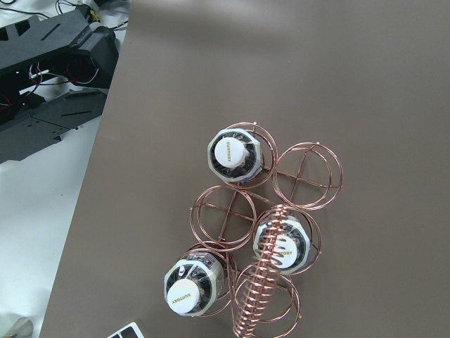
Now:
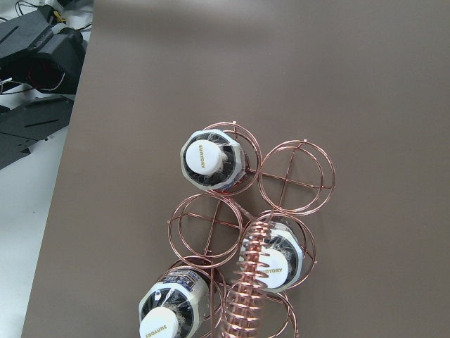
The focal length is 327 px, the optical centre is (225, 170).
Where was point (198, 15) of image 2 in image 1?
[225, 22]
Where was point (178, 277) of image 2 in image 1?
[198, 256]
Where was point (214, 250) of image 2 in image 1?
[228, 238]
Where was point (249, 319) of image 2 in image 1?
[262, 292]
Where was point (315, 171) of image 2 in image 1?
[324, 172]
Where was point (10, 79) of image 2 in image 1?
[47, 71]
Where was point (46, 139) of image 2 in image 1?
[77, 128]
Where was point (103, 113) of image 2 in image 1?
[133, 107]
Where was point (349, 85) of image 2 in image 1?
[360, 94]
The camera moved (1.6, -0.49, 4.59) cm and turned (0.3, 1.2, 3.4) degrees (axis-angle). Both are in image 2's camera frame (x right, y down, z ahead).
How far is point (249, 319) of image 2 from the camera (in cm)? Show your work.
In image 1: (262, 292)
Lens distortion: small
With the camera's turn undone = (262, 292) rotated by (-0.3, -1.2, -3.4) degrees = (262, 291)
Parallax in y = 291 - 319 = -28 px
Pixels from centre = 291 - 170 = 121 px
Depth = (focal length * move down - pixels from centre * move ahead) / parallax = (327 * (-0.49) - 121 * 4.59) / (-28) = (-160.23 - 555.39) / (-28) = -715.62 / (-28) = 25.6 cm
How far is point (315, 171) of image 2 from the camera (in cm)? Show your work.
In image 1: (324, 172)
Lens distortion: small
With the camera's turn undone = (324, 172) rotated by (-0.3, -1.2, -3.4) degrees = (317, 168)
Parallax in y = 168 - 171 = -3 px, too small to triangulate
Depth by eye ≈ 48.8 cm
